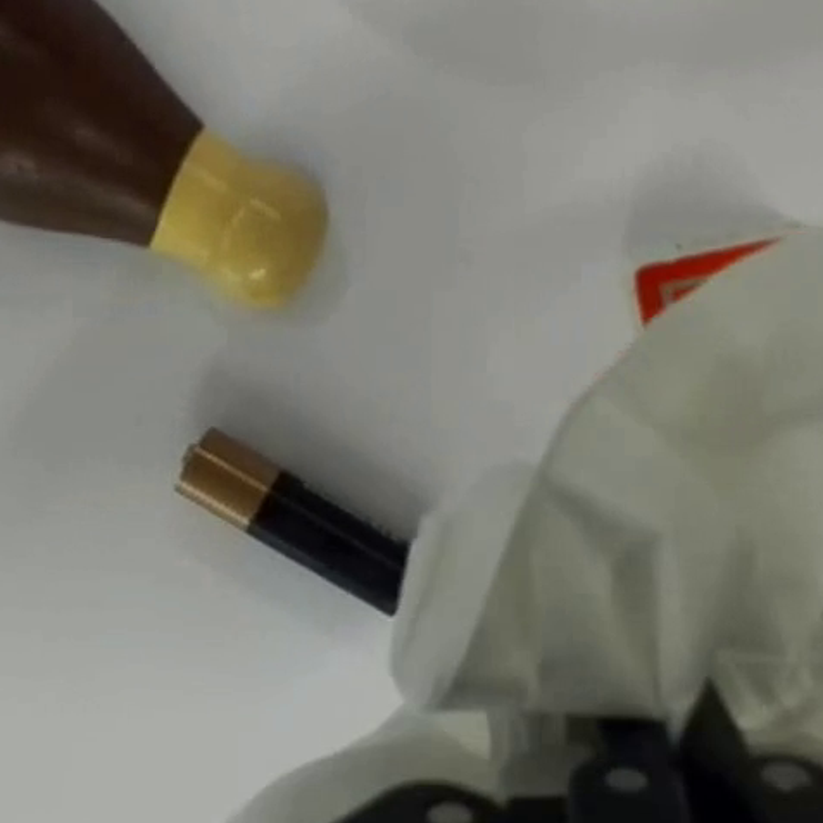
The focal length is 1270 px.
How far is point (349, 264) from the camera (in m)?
0.228
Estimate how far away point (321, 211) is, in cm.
22.3
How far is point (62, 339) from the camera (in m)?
0.237
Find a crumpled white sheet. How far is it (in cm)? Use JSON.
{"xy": [784, 518], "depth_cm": 14.9}
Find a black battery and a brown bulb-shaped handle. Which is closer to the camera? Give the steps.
Black battery: pixel (320, 525), depth ≈ 23.3 cm
Brown bulb-shaped handle: pixel (33, 94), depth ≈ 20.6 cm
Comparison: 20.6 < 23.3
Closer to the camera: brown bulb-shaped handle
